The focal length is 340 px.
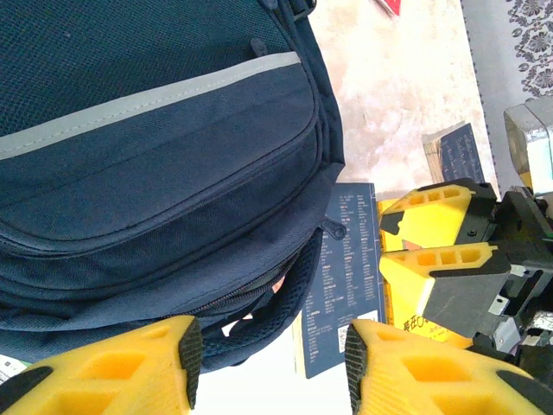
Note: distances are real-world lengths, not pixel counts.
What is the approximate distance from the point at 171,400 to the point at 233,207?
14.5 centimetres

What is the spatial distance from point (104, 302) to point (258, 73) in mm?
168

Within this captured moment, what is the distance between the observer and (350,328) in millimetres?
90

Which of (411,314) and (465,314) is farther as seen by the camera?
(411,314)

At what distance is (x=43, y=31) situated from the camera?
0.170 meters

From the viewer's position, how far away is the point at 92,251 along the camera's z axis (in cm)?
16.2

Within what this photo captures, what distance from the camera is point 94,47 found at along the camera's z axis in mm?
183

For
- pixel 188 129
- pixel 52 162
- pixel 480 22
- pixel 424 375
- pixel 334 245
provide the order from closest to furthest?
pixel 424 375, pixel 52 162, pixel 188 129, pixel 334 245, pixel 480 22

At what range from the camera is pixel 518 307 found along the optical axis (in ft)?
0.632

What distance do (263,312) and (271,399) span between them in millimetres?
138

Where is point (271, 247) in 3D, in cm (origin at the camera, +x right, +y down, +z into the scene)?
(0.1, 2.1, 19.2)

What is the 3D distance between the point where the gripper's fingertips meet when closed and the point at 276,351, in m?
0.238

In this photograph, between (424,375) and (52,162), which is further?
(52,162)

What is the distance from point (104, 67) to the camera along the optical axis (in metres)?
0.183

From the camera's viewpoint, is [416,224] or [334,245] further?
[334,245]

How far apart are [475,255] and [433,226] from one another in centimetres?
5.8

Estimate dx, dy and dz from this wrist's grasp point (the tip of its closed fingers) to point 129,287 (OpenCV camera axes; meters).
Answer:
(-0.070, 0.003, 0.072)

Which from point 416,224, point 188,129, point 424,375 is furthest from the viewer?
point 416,224

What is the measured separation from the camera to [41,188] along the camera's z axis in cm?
14.6

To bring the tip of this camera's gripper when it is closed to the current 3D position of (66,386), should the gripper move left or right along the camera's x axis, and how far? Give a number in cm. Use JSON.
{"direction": "left", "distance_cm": 3.6}

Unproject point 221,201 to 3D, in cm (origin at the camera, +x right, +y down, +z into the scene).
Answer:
(-3.0, -0.5, 20.6)

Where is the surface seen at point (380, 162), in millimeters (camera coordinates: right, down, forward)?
(134, -58, 416)

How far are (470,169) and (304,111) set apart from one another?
0.390 m

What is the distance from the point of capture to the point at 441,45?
517mm

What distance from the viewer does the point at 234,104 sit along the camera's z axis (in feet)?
0.702

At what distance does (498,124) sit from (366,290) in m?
0.479

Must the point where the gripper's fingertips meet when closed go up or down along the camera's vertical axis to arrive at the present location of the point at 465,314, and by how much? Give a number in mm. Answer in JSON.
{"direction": "down", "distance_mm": 26}
